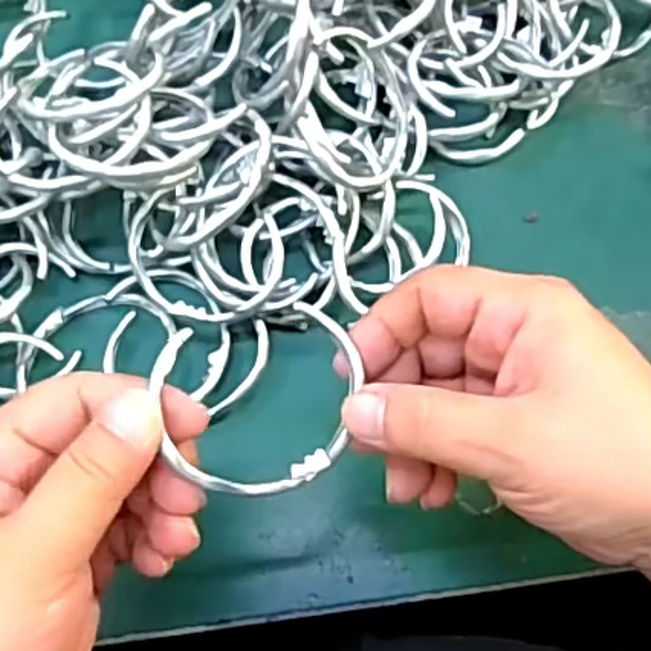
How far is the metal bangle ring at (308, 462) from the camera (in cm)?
25.5
